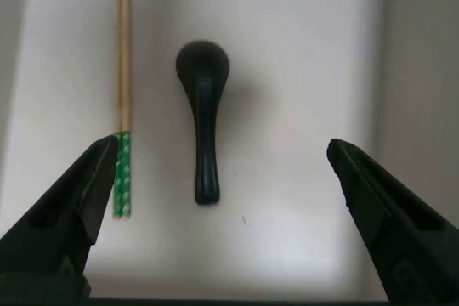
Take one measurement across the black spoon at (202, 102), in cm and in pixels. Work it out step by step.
Physical size ≈ 14.7 cm
Edges: (202, 41), (202, 205)
Size in the image = 205 - 41 = 164 px
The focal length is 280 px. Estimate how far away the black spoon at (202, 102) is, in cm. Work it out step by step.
Depth = focal length * physical size / size in the image = 280 * 14.7 / 164 = 25.1 cm
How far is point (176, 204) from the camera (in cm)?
25.2
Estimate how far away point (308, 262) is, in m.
0.255
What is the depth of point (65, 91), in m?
0.250
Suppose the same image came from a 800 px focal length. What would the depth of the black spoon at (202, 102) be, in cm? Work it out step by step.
Depth = focal length * physical size / size in the image = 800 * 14.7 / 164 = 71.7 cm
